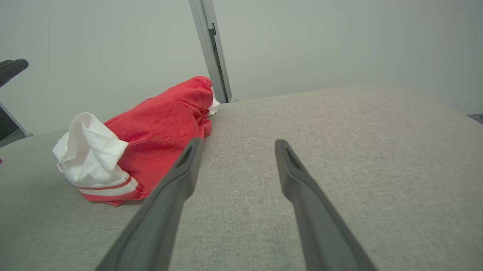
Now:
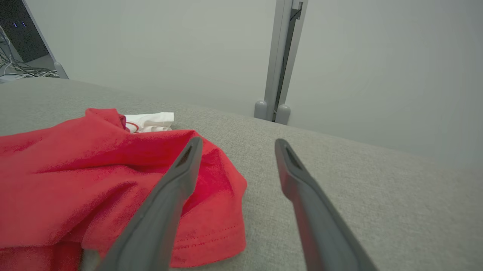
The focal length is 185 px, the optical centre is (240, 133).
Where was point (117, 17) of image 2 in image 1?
[76, 74]
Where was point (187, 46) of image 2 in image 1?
[142, 79]
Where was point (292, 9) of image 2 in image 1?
[209, 30]
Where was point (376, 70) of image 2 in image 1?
[281, 52]
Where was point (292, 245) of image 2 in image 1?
[227, 140]
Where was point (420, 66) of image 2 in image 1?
[306, 39]
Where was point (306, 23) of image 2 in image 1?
[222, 35]
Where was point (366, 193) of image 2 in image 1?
[270, 111]
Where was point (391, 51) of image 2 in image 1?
[283, 36]
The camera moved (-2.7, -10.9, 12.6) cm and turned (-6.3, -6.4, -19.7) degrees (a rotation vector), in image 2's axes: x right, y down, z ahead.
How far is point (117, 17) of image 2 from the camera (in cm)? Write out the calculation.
In image 1: (76, 74)
Lens distortion: too large to triangulate
Estimated depth ≈ 56.3 cm
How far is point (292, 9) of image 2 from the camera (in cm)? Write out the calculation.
In image 1: (209, 30)
Lens distortion: small
With the camera's turn undone = (209, 30) rotated by (6.3, 6.4, 19.7) degrees = (271, 1)
Shift in x = 271 − 292 = -21 px
Pixels from centre = 271 − 240 = 31 px
Depth = (focal length × move right − pixels from centre × move ahead) ÷ shift = (185 × (-2.7) − 31 × 12.6) ÷ (-21) = (-499.5 − 390.6) ÷ (-21) = -890.1 ÷ (-21) = 42.4 cm
